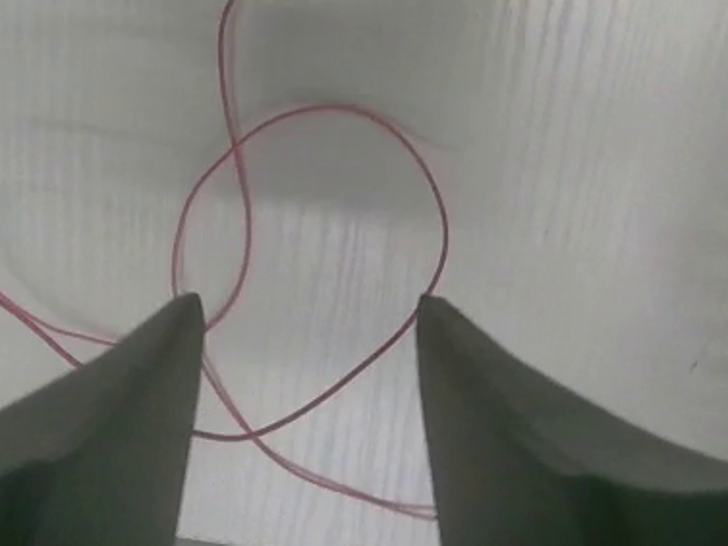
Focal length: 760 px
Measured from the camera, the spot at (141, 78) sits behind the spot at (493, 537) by 8.9 centimetres.
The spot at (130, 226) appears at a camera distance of 19.7 centimetres.
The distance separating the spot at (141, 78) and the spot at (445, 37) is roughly 7.4 centimetres.
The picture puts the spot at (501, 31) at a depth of 17.3 centimetres.
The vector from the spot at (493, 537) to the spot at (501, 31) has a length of 12.0 centimetres.
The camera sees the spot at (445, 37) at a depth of 17.3 centimetres.
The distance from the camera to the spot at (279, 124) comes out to 18.3 centimetres.
